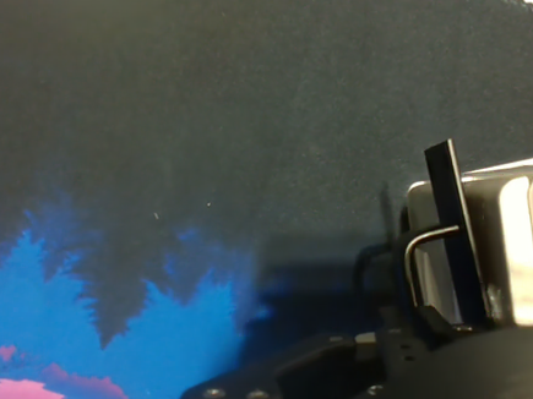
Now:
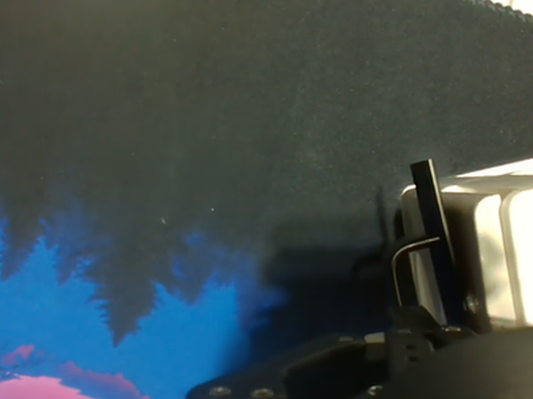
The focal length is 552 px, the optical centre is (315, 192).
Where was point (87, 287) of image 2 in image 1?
[74, 284]
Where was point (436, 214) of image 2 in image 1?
[455, 200]
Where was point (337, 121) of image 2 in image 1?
[341, 114]
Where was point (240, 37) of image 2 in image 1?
[241, 24]
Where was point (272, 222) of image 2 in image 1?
[272, 218]
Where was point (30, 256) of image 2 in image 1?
[13, 250]
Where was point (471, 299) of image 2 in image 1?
[492, 292]
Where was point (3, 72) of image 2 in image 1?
out of view
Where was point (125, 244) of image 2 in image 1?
[115, 239]
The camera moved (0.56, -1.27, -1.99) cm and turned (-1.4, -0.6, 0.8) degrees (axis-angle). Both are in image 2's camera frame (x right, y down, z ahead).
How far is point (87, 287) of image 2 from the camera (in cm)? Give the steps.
Same point in image 1: (74, 284)
Lens distortion: small
With the camera's turn undone = (74, 284) rotated by (1.4, 0.6, -0.8) degrees = (83, 273)
Parallax in y = 273 - 287 = -14 px
Pixels from centre = 273 - 192 = 81 px
Depth = (focal length · move down - pixels from centre · move ahead) / parallax = (552 · (-1.27) - 81 · (-1.99)) / (-14) = (-701.04 - (-161.19)) / (-14) = -539.85 / (-14) = 38.6 cm
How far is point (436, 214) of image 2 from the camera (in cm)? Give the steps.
Same point in image 1: (455, 200)
Lens distortion: small
With the camera's turn undone = (455, 200) rotated by (1.4, 0.6, -0.8) degrees = (461, 185)
Parallax in y = 185 - 214 = -29 px
Pixels from centre = 185 - 192 = -7 px
Depth = (focal length · move down - pixels from centre · move ahead) / parallax = (552 · (-1.27) - (-7) · (-1.99)) / (-29) = (-701.04 - 13.93) / (-29) = -714.97 / (-29) = 24.7 cm
